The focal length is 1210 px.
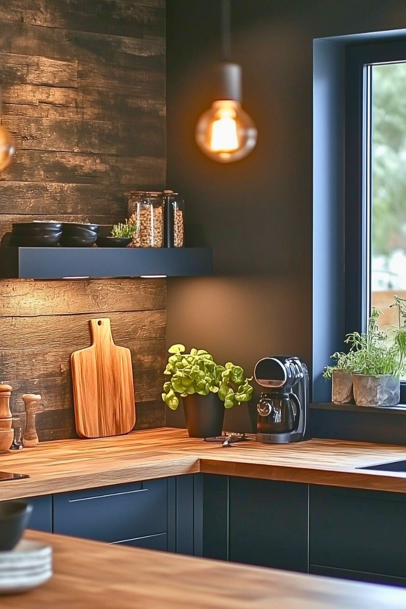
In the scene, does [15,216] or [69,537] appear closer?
[69,537]

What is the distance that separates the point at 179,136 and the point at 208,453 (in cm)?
147

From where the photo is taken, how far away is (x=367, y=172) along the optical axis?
4.71m

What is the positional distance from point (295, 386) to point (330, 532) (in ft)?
2.44

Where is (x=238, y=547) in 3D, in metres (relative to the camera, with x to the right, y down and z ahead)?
(0.12, 0.83, 4.11)

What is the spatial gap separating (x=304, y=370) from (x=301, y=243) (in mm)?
495

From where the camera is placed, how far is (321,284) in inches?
182

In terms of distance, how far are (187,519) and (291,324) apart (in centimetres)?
93

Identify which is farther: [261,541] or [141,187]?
[141,187]

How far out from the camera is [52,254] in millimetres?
4265

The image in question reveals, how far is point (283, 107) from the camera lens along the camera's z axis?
4697 mm

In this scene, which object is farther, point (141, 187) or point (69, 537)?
point (141, 187)

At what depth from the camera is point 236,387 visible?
4733mm

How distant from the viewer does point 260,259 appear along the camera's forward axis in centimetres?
476

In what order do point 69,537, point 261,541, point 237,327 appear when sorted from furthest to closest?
point 237,327 > point 261,541 > point 69,537

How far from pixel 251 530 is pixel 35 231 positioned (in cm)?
128

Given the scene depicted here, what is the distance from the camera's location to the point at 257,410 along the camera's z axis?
4.56 m

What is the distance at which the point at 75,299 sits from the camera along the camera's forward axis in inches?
186

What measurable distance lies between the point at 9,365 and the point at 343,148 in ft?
5.03

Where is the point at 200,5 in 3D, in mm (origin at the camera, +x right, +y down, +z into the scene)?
(-10, -1204, 4925)

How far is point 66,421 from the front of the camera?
4648 millimetres

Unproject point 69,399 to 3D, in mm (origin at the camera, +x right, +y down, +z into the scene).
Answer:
(-514, 368, 4666)

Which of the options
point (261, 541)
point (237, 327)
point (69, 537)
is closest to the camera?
point (69, 537)
